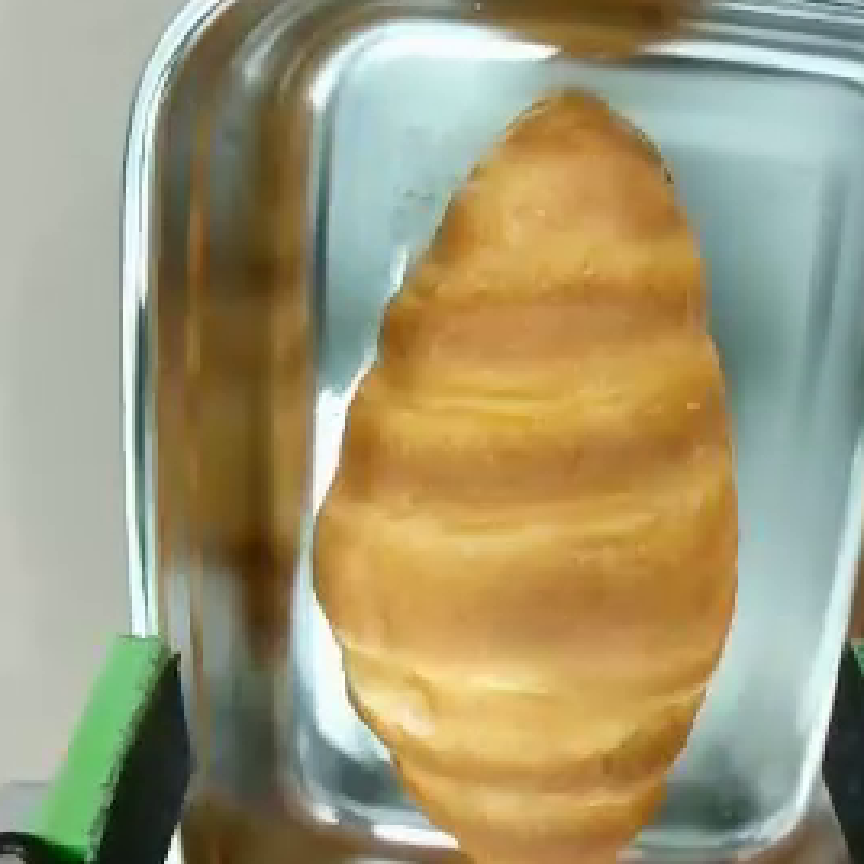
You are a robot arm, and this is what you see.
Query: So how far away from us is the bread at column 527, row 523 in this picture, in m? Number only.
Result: 0.164
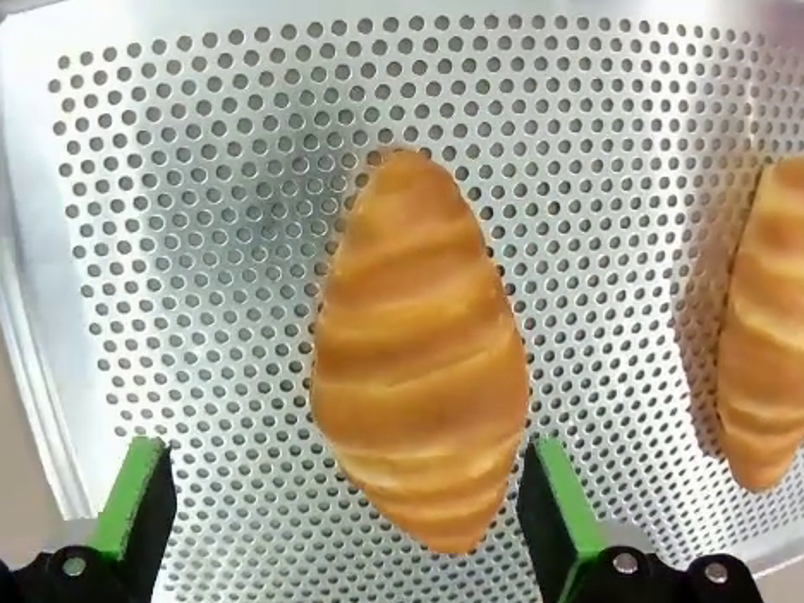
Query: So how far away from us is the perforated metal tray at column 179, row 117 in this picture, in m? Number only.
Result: 0.188
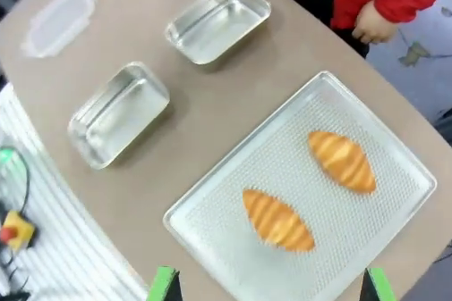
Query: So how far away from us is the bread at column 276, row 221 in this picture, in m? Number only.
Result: 0.505
